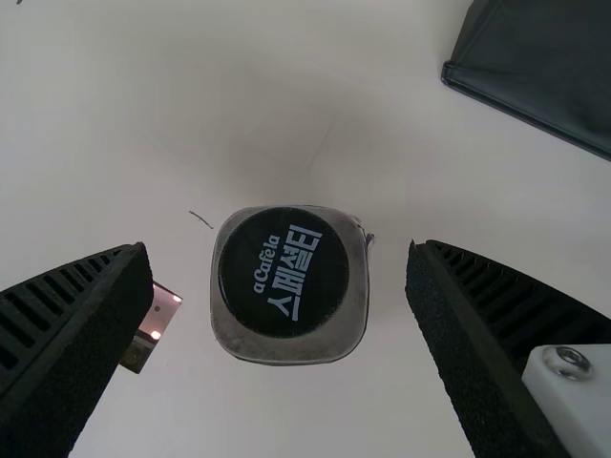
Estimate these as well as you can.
Camera distance of the point at [162, 141] in millimeters? Leave out the unit.

289

Pick the farther one: the point at [59, 275] or the point at [356, 431].

point at [356, 431]

So how far away from us is the point at [324, 413] in this picture in millimeters? Leave out the unit.

250

Please tell me the depth of the point at [43, 148] as seen from the camera. Answer in millimeters. Leave out the unit.

287

